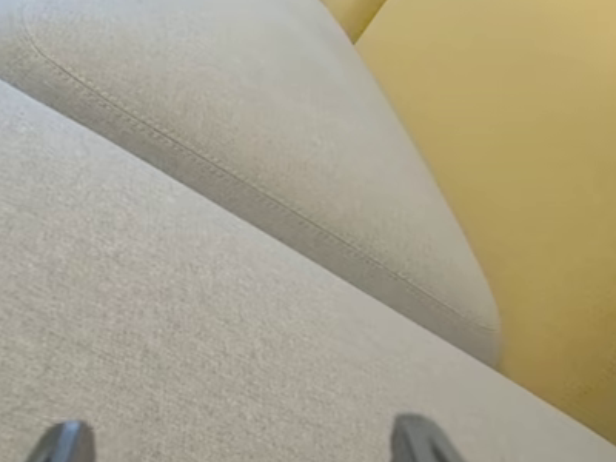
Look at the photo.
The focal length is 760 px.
please estimate depth for the surface at [301, 436]
=> 27.8 cm
Let me know the depth of the surface at [177, 23].
=> 71.8 cm
Find the depth of the surface at [33, 40].
=> 57.1 cm
Depth to the surface at [542, 140], please.
=> 96.3 cm
quick check: the surface at [85, 359] or the surface at [91, 228] closer to cam?
=> the surface at [85, 359]
